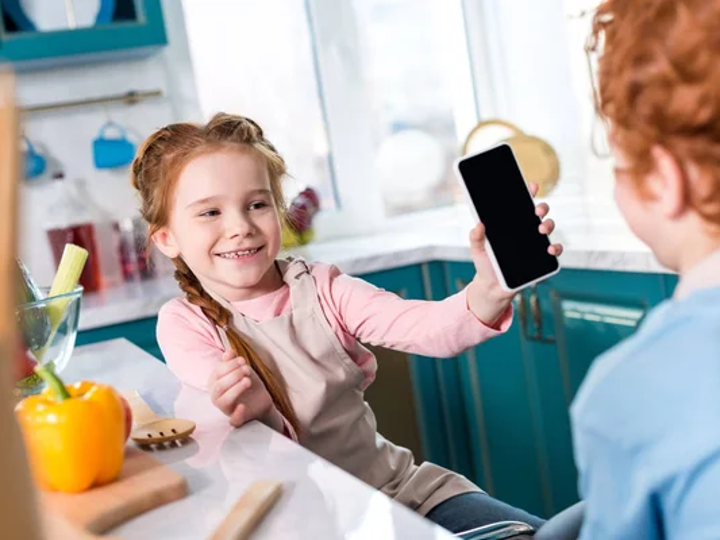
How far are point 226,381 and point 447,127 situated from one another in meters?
2.39

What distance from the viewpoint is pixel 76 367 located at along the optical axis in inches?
69.3

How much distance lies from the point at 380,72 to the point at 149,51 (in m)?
0.83

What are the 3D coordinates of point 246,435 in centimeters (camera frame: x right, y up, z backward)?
(-13, -19, -112)

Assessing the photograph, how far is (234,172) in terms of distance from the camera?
58.7 inches

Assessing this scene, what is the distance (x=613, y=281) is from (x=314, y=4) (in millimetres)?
1674

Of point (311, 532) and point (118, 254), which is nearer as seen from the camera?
point (311, 532)

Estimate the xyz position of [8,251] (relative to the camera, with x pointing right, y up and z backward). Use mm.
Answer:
(-162, 8, -443)

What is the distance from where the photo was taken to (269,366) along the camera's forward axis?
4.82ft

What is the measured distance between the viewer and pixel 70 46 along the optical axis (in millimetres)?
2676

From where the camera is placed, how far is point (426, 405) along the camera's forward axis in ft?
8.87

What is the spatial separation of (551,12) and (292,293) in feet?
6.12

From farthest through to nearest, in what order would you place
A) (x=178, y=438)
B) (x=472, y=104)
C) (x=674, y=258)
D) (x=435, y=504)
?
(x=472, y=104) → (x=435, y=504) → (x=178, y=438) → (x=674, y=258)

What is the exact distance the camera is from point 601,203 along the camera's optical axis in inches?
112

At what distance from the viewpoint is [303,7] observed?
3.25m

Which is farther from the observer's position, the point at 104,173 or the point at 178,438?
the point at 104,173

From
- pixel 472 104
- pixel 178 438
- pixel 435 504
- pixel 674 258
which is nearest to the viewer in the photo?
pixel 674 258

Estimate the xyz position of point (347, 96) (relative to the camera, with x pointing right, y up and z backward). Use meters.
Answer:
(-0.04, 0.60, -3.30)

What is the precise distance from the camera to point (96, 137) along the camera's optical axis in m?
2.99

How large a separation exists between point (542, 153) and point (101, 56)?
1.34 metres

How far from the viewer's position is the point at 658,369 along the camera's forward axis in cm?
63

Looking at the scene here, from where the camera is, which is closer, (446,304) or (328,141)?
(446,304)

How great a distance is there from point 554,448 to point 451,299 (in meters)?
1.09
